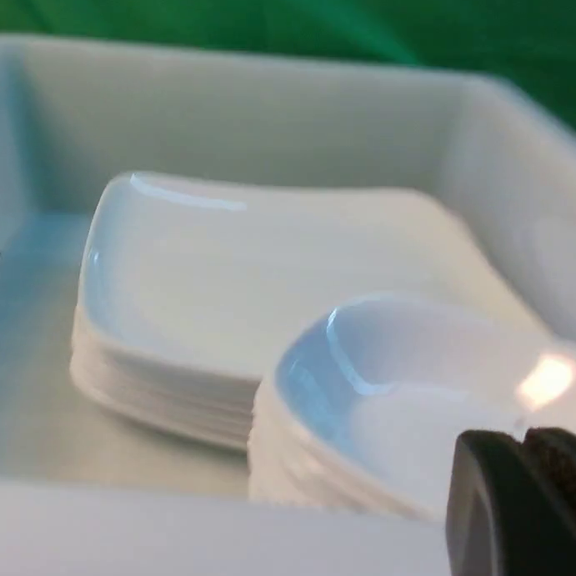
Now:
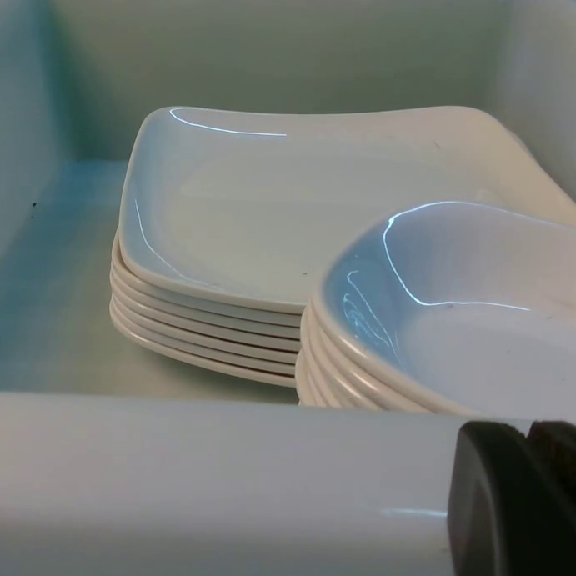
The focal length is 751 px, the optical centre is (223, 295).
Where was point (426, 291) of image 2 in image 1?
[371, 375]
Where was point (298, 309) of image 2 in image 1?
[252, 382]
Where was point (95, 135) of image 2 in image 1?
[62, 189]
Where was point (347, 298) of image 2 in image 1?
[298, 382]
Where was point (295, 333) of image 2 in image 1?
[249, 404]
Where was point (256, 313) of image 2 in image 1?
[212, 383]
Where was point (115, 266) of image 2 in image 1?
[77, 324]
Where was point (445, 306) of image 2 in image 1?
[388, 390]
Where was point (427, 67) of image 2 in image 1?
[381, 150]
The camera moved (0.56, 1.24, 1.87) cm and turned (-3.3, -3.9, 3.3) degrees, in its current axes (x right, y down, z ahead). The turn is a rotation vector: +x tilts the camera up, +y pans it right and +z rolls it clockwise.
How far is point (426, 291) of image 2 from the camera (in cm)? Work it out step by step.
Match in image 1: (371, 375)
Lens distortion: small
With the camera's turn undone = (371, 375) rotated by (3.3, 3.9, -3.3) degrees = (427, 322)
Parallax in y = 322 - 291 = 31 px
Pixels from centre = 322 - 295 = 27 px
Depth = (focal length * move down - pixels from centre * move ahead) / parallax = (751 * 1.24 - 27 * 1.87) / 31 = (931.24 - 50.49) / 31 = 880.75 / 31 = 28.4 cm
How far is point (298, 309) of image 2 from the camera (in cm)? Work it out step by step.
Match in image 1: (252, 382)
Lens distortion: small
With the camera's turn undone = (252, 382) rotated by (3.3, 3.9, -3.3) degrees = (307, 335)
Parallax in y = 335 - 309 = 26 px
Pixels from centre = 335 - 295 = 40 px
Depth = (focal length * move down - pixels from centre * move ahead) / parallax = (751 * 1.24 - 40 * 1.87) / 26 = (931.24 - 74.8) / 26 = 856.44 / 26 = 32.9 cm
